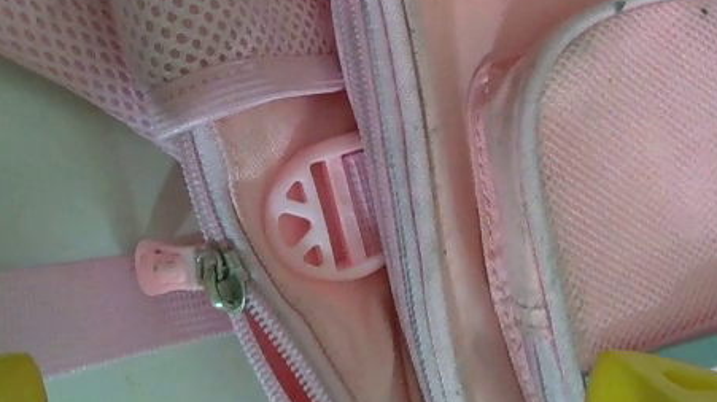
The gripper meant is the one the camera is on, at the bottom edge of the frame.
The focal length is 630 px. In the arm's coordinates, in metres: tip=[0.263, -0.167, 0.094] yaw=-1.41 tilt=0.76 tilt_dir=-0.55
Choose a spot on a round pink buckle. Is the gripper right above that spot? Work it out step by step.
Round pink buckle: at (328, 226)
Where the gripper would land: (158, 318)
Offset right in the image ≈ 0.030 m
Offset up in the image ≈ 0.023 m
Image right, in the arm's axes = (cos(yaw), sin(yaw)) = (cos(-1.41), sin(-1.41)) = (0.160, -0.987)
Image up, in the arm's axes = (-sin(yaw), cos(yaw)) = (0.987, 0.160)
Move = offset right × image right + offset up × image up = 0.030 × (0.160, -0.987) + 0.023 × (0.987, 0.160) = (0.028, -0.026) m
New position = tip + move = (0.263, -0.167) + (0.028, -0.026) = (0.291, -0.193) m
Distance to move = √(0.028² + (-0.026)²) = 0.038 m
Lined up (within 0.02 m)? 0.038 ≥ 0.02, so no
